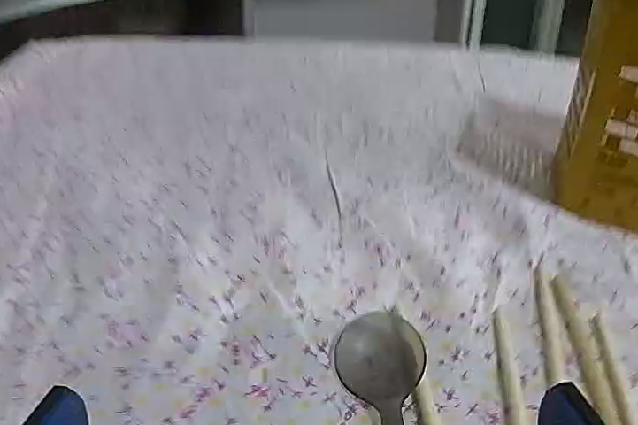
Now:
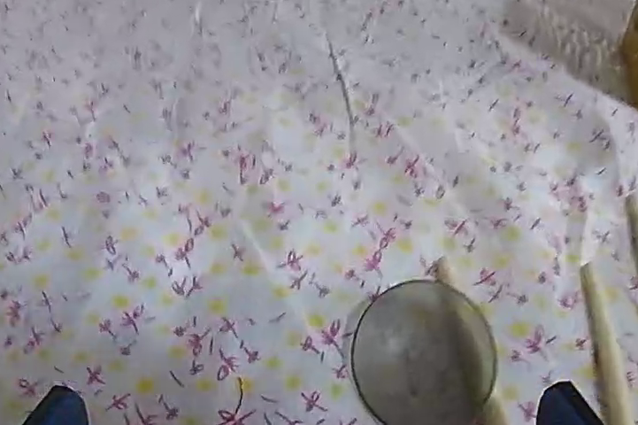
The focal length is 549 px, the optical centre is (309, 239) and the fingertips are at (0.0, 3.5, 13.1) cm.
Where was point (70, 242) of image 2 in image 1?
[149, 287]
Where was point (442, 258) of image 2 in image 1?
[396, 304]
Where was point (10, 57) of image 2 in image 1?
[87, 157]
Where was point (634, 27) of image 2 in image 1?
[562, 143]
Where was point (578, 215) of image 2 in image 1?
[495, 278]
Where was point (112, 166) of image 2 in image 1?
[177, 240]
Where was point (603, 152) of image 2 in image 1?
[519, 238]
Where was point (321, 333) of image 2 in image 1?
[316, 345]
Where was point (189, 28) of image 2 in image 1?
[225, 146]
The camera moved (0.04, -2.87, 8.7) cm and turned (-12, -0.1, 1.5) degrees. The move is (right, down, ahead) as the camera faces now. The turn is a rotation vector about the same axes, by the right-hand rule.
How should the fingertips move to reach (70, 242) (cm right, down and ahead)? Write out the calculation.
Same point in image 1: (149, 287)
Lens distortion: too large to triangulate
Depth by eye ≈ 16.0 cm
Right of the camera ≈ -7.5 cm
Down from the camera ≈ 0.1 cm
Offset = (right, down, depth) - fingertips = (-7.5, 0.1, 16.0) - (0.0, 3.5, 13.1) = (-7.5, -3.4, 2.9) cm
Between the fingers? no
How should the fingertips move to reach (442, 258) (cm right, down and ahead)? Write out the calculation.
Same point in image 1: (396, 304)
Lens distortion: small
Corrected for the turn = (396, 304) rotated by (12, 0.1, -1.5) degrees = (397, 186)
Parallax in y = 186 - 258 = -72 px
Pixels from centre = 186 - 239 = -53 px
Depth = (focal length * move down - pixels from centre * move ahead) / parallax = (549 * (-2.87) - (-53) * 8.7) / (-72) = (-1575.63 - (-461.1)) / (-72) = -1114.53 / (-72) = 15.5 cm
Right of the camera = (x - centre x) * depth / focal length = (442 - 309) * 15.5 / 549 = 3.8 cm
Down from the camera = (y - centre y) * depth / focal length = (258 - 239) * 15.5 / 549 = 0.5 cm
Offset = (right, down, depth) - fingertips = (3.8, 0.5, 15.5) - (0.0, 3.5, 13.1) = (3.8, -3.0, 2.4) cm
Between the fingers? no
